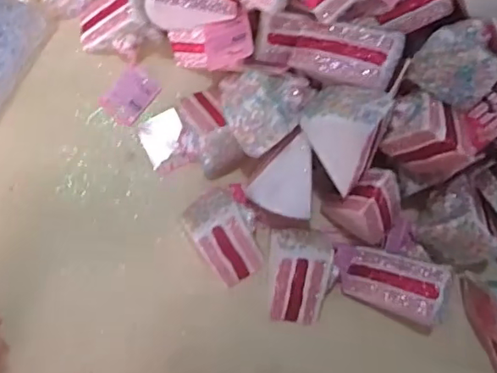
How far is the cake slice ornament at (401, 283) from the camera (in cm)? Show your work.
Edges: (337, 265), (444, 301)
Actual span ≈ 10.7 cm
Span in the image = √((444 − 337)² + (301 − 265)²) = 113 px
Focal length ≈ 540 px
Distance = focal length × actual span / span in the image = 540 × 10.7 / 113 = 51.1 cm
